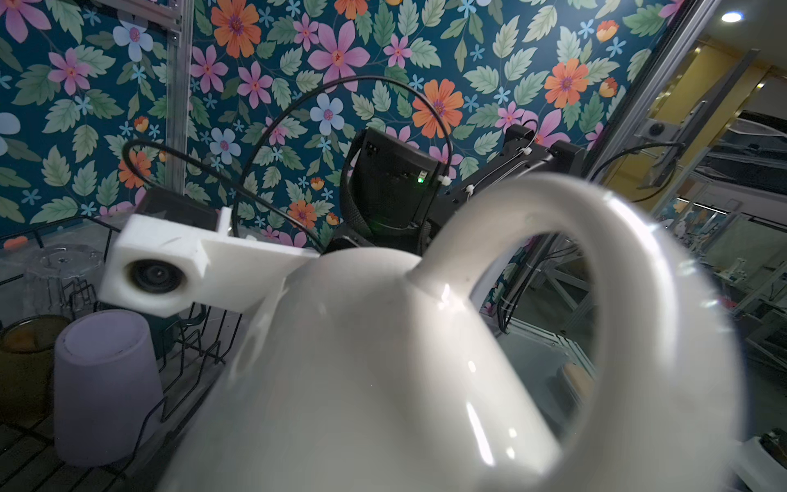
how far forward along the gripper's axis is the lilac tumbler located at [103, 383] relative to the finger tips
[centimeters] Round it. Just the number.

11

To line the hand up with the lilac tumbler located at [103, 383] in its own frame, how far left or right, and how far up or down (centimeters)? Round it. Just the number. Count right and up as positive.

[-24, -12]

